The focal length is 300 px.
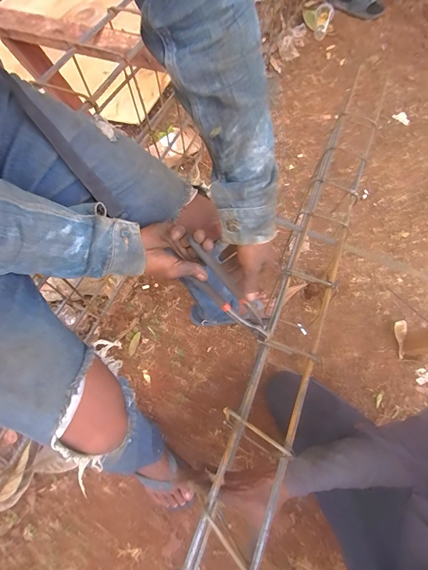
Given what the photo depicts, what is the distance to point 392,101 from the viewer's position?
1.319 m

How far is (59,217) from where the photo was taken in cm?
33.6

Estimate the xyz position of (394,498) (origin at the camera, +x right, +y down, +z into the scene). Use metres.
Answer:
(0.293, 0.347, 0.490)

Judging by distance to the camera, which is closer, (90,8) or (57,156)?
(57,156)

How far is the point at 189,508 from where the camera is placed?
0.697 m

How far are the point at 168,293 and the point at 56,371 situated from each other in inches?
23.94

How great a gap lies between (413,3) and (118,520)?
2390mm

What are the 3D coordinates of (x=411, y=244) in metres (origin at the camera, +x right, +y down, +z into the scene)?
(0.666, -0.137, 1.022)

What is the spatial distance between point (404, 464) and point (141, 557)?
596 millimetres

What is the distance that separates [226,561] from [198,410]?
1.051 feet

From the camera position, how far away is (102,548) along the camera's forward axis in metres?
0.671

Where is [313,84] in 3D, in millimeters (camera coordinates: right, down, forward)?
(461, -925, 1395)

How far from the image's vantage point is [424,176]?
1.127m

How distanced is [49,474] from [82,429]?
21.04 inches

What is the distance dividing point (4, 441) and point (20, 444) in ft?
0.150

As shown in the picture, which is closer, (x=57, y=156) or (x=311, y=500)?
(x=57, y=156)

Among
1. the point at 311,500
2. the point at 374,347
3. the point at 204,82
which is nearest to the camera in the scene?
the point at 204,82

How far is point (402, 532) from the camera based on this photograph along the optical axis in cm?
46.4

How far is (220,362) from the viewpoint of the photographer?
2.792 ft

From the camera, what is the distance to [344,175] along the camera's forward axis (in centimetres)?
114.1

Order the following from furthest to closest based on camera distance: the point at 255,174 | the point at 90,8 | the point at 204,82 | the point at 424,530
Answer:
the point at 90,8 → the point at 424,530 → the point at 255,174 → the point at 204,82

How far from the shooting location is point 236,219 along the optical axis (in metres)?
0.379

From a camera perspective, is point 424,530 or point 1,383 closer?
point 1,383
